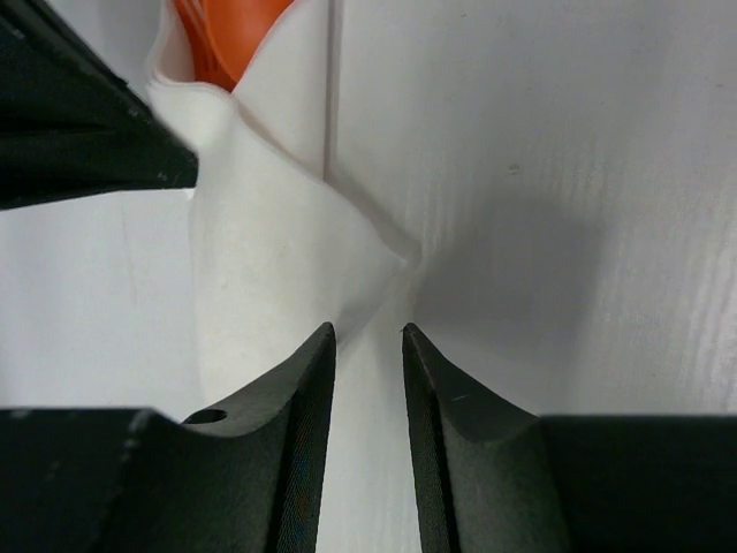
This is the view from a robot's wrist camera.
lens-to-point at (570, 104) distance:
5 inches
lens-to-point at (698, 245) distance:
4 inches
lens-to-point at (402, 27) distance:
5 inches
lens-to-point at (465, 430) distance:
3 inches
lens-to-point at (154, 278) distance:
9 inches
